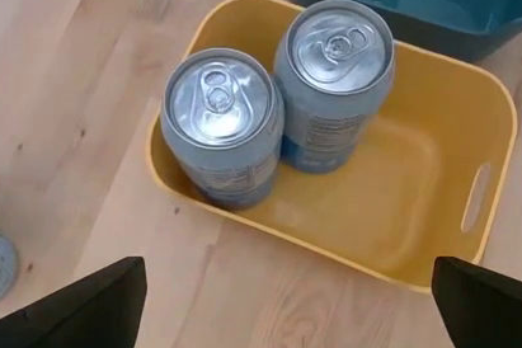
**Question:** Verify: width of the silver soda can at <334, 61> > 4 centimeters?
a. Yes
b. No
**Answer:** a. Yes

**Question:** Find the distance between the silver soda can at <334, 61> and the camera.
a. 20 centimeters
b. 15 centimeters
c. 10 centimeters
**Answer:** a. 20 centimeters

